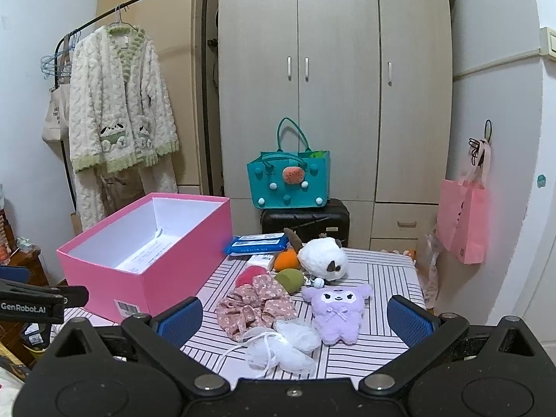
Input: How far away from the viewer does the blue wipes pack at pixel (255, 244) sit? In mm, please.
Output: Close to 518 mm.
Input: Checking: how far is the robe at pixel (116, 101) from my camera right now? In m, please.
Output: Looks like 0.883 m.
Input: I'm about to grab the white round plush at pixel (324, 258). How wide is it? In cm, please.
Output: Approximately 7.2 cm.
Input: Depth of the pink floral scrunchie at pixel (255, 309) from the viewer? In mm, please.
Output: Roughly 372 mm.
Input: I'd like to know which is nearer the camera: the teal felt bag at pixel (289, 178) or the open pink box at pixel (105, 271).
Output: The open pink box is nearer the lens.
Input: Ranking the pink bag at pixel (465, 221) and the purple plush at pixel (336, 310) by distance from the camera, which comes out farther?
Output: It would be the pink bag.
